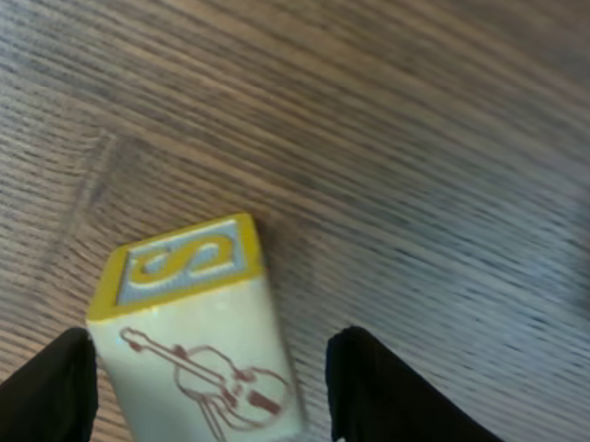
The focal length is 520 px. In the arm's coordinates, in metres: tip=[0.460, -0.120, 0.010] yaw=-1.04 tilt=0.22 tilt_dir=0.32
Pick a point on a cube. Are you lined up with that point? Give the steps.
Cube: at (180, 314)
Where the gripper would land: (215, 356)
Offset right in the image ≈ -0.005 m
Offset up in the image ≈ 0.015 m
Image right, in the arm's axes = (cos(yaw), sin(yaw)) = (cos(-1.04), sin(-1.04)) = (0.506, -0.862)
Image up, in the arm's axes = (-sin(yaw), cos(yaw)) = (0.862, 0.506)
Move = offset right × image right + offset up × image up = -0.005 × (0.506, -0.862) + 0.015 × (0.862, 0.506) = (0.010, 0.012) m
New position = tip + move = (0.460, -0.120) + (0.010, 0.012) = (0.470, -0.108) m
Distance to move = √(0.010² + 0.012²) = 0.016 m
Lined up (within 0.02 m)? 0.016 < 0.02, so yes
